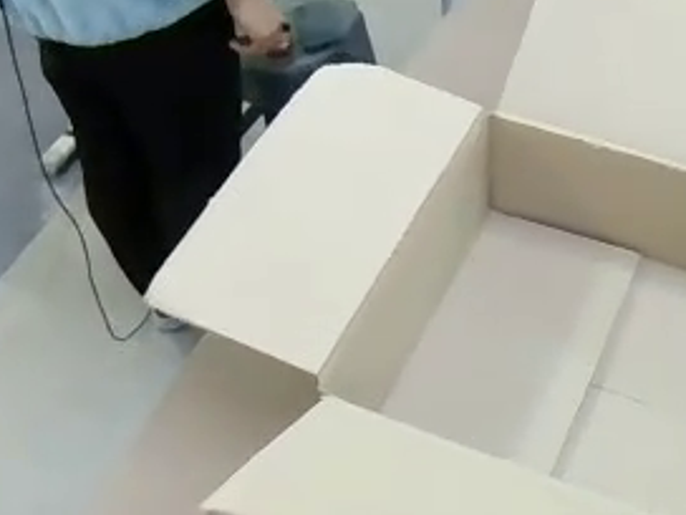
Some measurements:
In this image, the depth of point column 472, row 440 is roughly 0.576m.
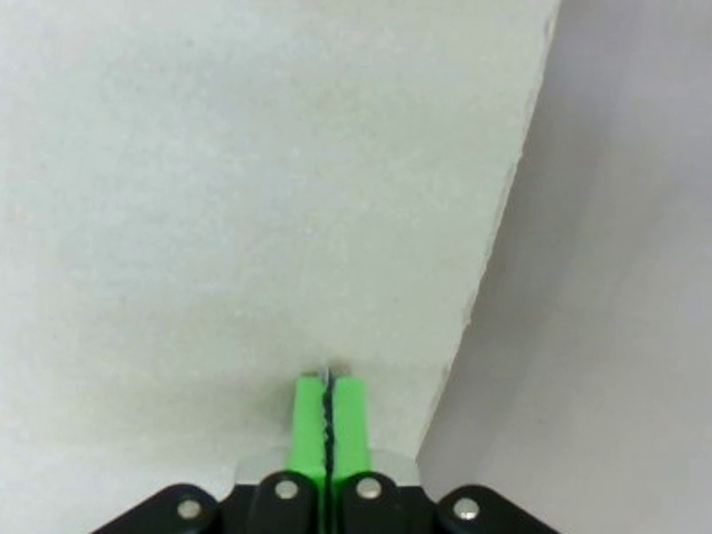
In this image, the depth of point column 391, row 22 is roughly 0.112m.
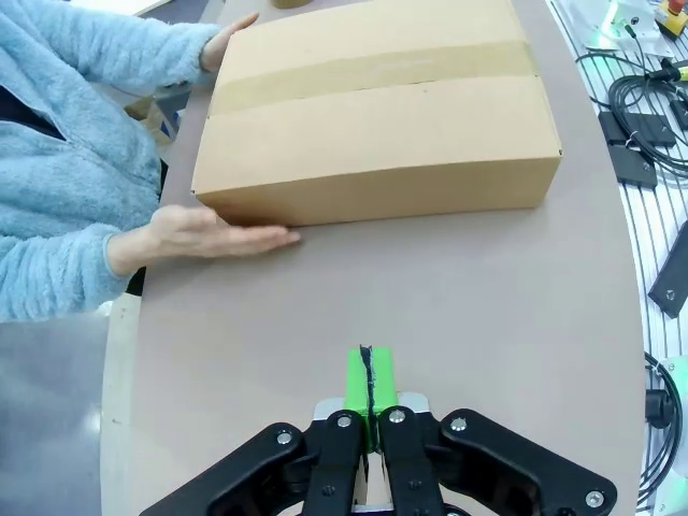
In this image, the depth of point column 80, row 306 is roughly 0.398m.
